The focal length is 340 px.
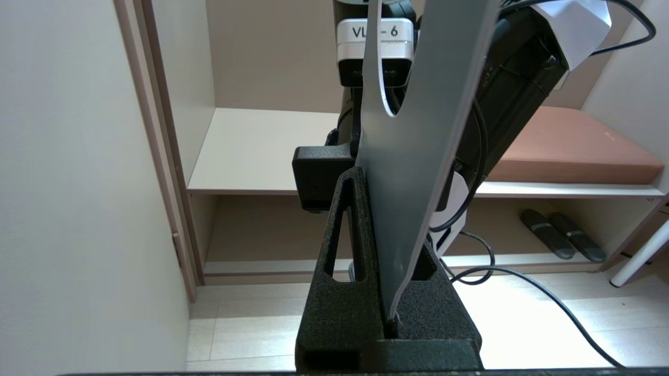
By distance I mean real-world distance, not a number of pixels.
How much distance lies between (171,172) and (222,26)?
544 mm

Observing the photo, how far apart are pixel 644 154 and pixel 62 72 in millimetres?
1534

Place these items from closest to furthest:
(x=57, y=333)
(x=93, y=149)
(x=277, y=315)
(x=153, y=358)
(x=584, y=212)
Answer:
(x=57, y=333)
(x=93, y=149)
(x=153, y=358)
(x=277, y=315)
(x=584, y=212)

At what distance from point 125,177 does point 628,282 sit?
1.77 meters

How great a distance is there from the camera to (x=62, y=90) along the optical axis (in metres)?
0.40

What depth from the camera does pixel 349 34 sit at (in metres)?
0.21

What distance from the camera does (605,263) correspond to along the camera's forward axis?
132.5 cm

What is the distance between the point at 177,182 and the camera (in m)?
0.84

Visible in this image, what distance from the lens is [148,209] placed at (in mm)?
681

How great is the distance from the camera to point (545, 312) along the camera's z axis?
1.17m

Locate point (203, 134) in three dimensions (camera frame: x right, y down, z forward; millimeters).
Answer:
(-402, -176, 1025)

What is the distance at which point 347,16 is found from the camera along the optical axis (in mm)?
215

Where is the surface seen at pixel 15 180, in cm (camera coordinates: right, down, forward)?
(-30.5, -1.2, 32.0)

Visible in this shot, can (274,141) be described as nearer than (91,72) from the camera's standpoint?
No

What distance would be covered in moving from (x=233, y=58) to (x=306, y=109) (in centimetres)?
30.7

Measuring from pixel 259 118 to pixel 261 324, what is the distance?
686 mm

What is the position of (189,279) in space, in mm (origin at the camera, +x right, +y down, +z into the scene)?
(-420, 251, 974)

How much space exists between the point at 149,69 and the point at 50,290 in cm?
45.3

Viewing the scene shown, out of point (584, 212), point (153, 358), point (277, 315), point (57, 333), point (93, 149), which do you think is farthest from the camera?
point (584, 212)

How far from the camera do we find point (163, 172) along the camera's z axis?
751 mm

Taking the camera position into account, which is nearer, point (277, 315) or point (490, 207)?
point (277, 315)

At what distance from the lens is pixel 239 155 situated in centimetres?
100.9

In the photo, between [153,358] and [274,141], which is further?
[274,141]
